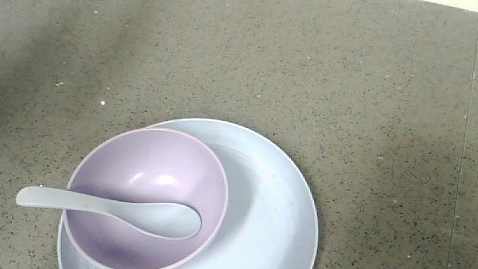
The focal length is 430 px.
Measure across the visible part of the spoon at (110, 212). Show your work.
True span ≈ 15.1 cm
Edge pixels: (16, 201), (201, 224)
Span in pixels = sqrt((201 - 16)^2 + (224 - 201)^2) = 186 px
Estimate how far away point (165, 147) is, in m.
0.39
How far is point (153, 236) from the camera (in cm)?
38.3
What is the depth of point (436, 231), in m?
0.40
